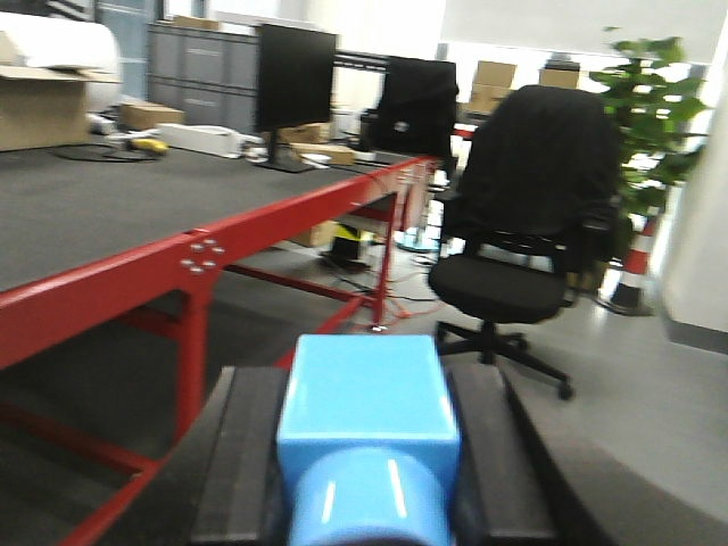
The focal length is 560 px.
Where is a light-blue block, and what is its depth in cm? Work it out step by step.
Position in the image: (370, 437)
Opposite edges: (278, 440), (458, 440)
Size in the image = 458 - 278 = 180 px
Physical size ≈ 2.8 cm
Depth = focal length * physical size / size in the image = 560 * 2.8 / 180 = 8.7 cm
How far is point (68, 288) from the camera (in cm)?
83.0
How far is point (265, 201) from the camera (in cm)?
129.0
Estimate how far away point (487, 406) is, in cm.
9.7
